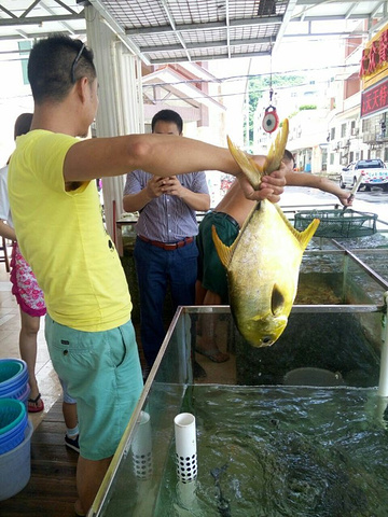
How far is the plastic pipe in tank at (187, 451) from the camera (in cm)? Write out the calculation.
Edges: (183, 412), (187, 482)
Actual size: about 26.7 cm
Size in pixels = sqrt((187 - 183)^2 + (482 - 412)^2) = 70 px
Focal length: about 380 px
Distance = focal length * actual size / size in pixels = 380 * 26.7 / 70 = 144.9 cm
